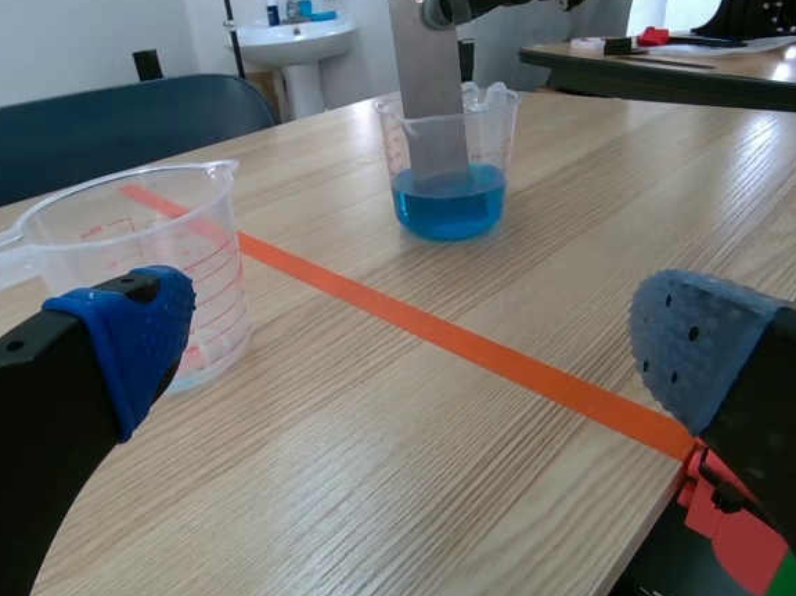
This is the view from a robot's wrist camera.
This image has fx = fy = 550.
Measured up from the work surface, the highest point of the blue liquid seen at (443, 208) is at five centimetres.
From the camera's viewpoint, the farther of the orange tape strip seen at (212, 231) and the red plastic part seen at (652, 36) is the red plastic part.
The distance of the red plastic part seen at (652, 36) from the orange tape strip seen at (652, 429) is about one hundred nine centimetres.
